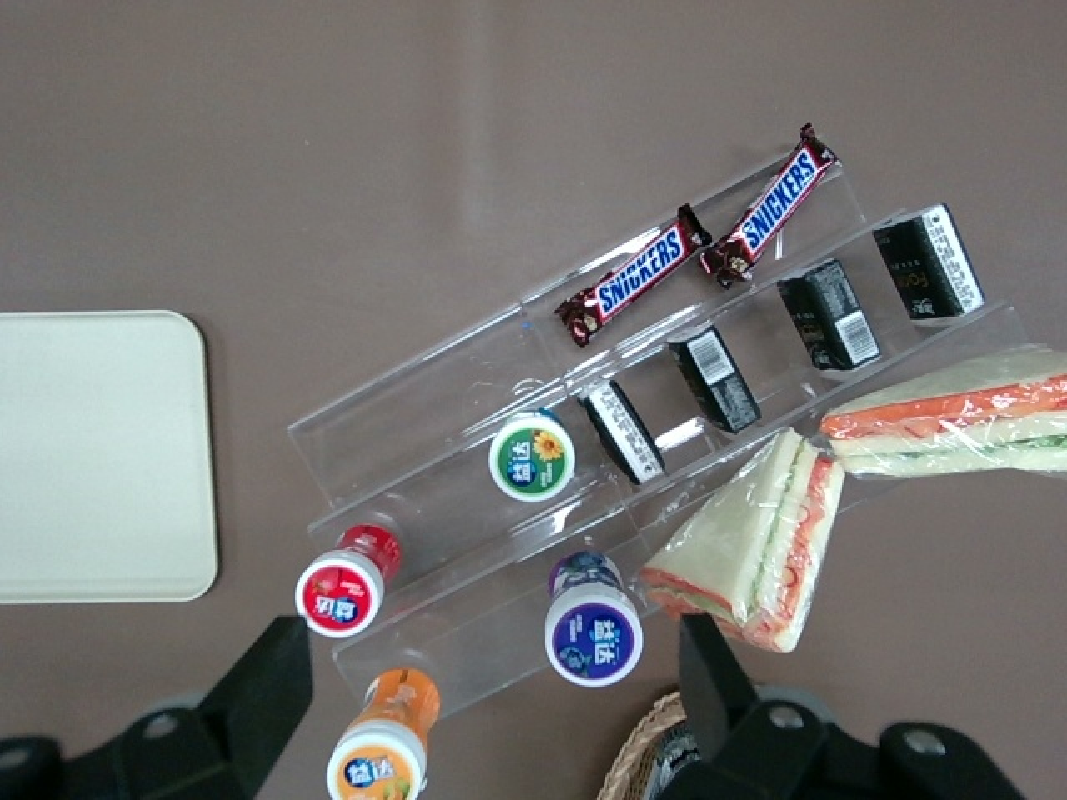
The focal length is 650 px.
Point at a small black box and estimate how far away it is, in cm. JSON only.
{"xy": [619, 427], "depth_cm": 43.5}
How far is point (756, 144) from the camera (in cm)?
55.2
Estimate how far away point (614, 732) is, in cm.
59.6
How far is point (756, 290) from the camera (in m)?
0.546
